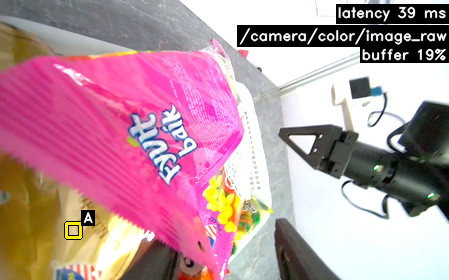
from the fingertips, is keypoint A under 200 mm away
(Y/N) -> Y
